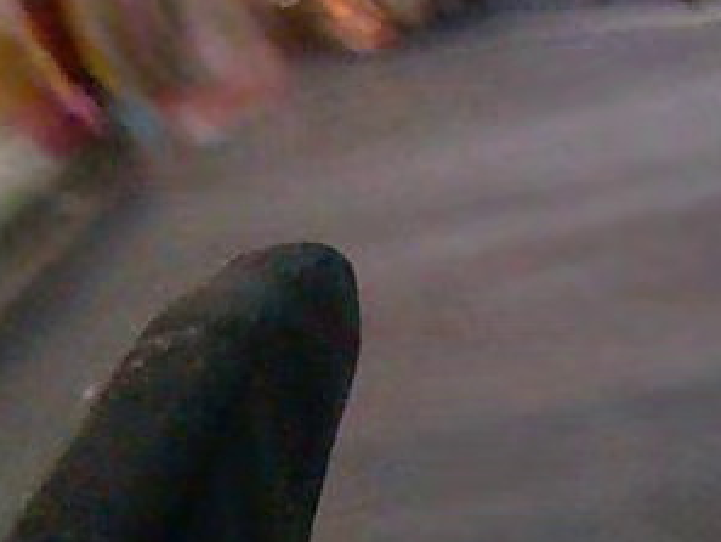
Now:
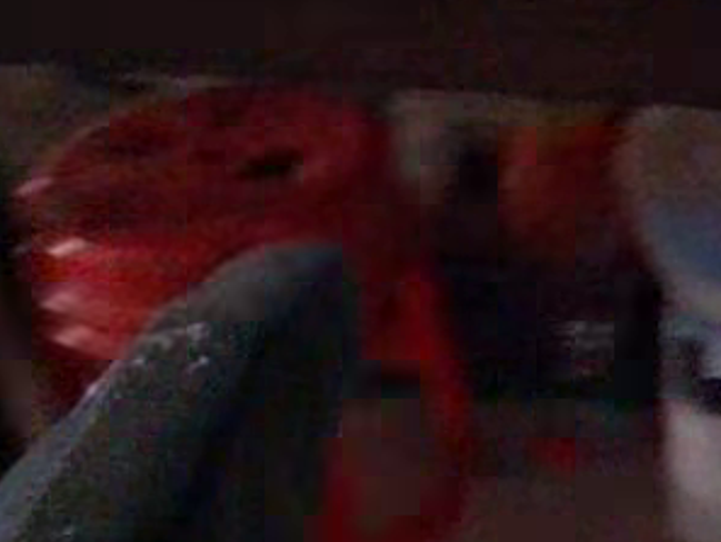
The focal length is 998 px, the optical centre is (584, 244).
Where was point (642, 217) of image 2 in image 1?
out of view
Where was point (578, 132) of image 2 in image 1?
hidden
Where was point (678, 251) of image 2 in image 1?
out of view
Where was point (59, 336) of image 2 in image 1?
out of view
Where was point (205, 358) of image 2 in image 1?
on the gripper
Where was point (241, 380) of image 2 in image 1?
on the gripper
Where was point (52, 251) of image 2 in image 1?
out of view
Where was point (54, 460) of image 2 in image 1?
on the gripper
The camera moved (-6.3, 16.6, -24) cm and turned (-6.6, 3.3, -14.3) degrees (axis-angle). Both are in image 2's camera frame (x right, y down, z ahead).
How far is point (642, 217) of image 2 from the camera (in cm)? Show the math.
In image 1: out of view, so can't triangulate
Depth by eye ≈ 96.8 cm
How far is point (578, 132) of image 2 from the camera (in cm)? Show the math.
In image 1: hidden, so can't triangulate
Depth by eye ≈ 103.4 cm
